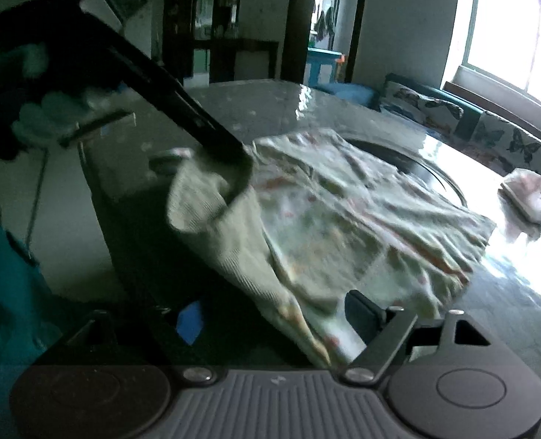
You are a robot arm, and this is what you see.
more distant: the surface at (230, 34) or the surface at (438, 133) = The surface at (230, 34)
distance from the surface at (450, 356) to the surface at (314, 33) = 4.33 m
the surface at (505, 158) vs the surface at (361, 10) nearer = The surface at (505, 158)
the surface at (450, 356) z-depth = 0.05 m
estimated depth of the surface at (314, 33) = 3.33 m
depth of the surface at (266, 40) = 2.55 m
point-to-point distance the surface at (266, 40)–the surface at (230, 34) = 0.51 m
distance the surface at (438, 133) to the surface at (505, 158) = 0.50 m
